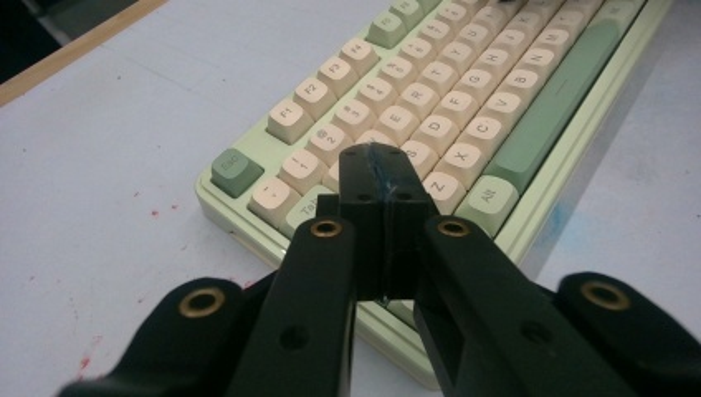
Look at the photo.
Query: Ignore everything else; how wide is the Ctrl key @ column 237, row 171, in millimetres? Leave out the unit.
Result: 20
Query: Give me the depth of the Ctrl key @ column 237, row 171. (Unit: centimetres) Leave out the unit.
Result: 16.2
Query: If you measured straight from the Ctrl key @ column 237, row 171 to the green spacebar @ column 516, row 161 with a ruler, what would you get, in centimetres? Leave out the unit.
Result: 12.1
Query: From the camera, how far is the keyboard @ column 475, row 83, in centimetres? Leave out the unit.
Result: 17.7
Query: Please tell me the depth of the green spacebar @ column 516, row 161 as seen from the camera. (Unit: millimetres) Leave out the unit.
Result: 150
